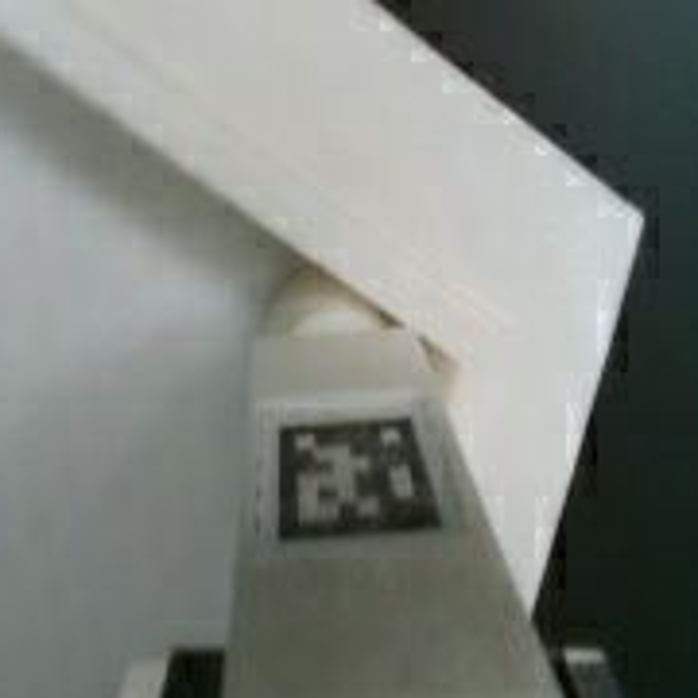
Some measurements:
Which object has the greater depth, the spot at 44,79 or the spot at 141,83? Answer in JSON.
Answer:
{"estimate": "spot at 44,79"}
Tell me the distance from the camera to the spot at 87,591. Answer in cm. Answer in JSON.
Answer:
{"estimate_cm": 14.4}
The spot at 653,455 — depth in cm? Answer in JSON.
Answer:
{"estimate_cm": 15.6}
Can you measure the spot at 83,172 to the spot at 44,79 in cm? Answer in JSON.
Answer:
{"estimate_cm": 1.3}
Does the spot at 83,172 sit beyond the 30 cm mark from the camera? Answer in JSON.
Answer:
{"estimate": false}
Depth to the spot at 339,17, please. Answer in cm. Answer in JSON.
Answer:
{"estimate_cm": 10.5}
